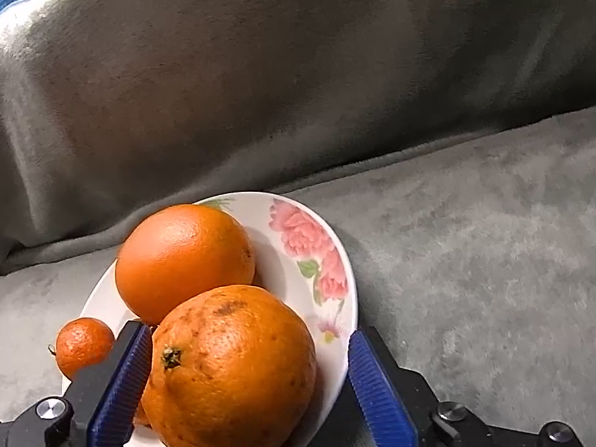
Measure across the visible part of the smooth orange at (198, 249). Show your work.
True size ~ 7.5 cm
Endpoints: (116, 286), (244, 230)
Apparent size = sqrt((244 - 116)**2 + (286 - 230)**2) = 140 px
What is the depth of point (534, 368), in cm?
12.3
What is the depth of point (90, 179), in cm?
29.2
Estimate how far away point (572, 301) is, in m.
0.128
